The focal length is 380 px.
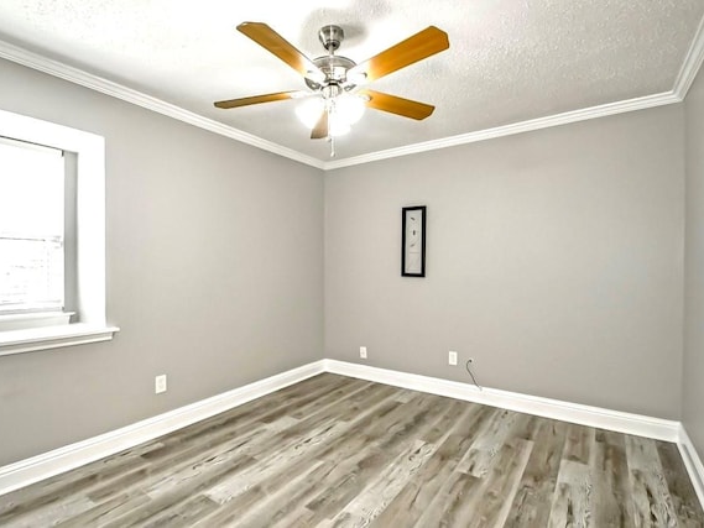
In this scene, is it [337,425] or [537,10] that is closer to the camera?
[537,10]

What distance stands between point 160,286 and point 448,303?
2.52 meters

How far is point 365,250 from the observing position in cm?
419

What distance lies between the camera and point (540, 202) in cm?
321

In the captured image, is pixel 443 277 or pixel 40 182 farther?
pixel 443 277

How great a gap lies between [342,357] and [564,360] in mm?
2248

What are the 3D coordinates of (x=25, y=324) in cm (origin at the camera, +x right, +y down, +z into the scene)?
(-205, 38, 238)

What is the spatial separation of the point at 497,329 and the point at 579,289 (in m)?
0.73

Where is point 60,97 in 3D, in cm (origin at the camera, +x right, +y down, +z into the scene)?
(-179, -102, 233)

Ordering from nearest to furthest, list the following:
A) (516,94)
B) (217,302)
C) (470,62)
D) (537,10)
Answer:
(537,10) < (470,62) < (516,94) < (217,302)

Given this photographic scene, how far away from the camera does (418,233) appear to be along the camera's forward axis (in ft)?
12.6

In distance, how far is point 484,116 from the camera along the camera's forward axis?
3.10 meters

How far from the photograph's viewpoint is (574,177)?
3062 mm

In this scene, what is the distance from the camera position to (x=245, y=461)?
2.44 meters

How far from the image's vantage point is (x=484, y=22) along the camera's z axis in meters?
1.89

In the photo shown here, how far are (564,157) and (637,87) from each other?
655mm

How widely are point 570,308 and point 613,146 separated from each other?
4.20 feet

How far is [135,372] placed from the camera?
2695mm

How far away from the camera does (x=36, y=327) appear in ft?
7.98

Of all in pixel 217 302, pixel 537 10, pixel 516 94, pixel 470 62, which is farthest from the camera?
pixel 217 302

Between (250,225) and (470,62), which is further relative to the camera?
(250,225)

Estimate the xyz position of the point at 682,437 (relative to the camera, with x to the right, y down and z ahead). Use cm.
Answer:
(226, 119, 262)

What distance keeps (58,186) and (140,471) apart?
1.92m
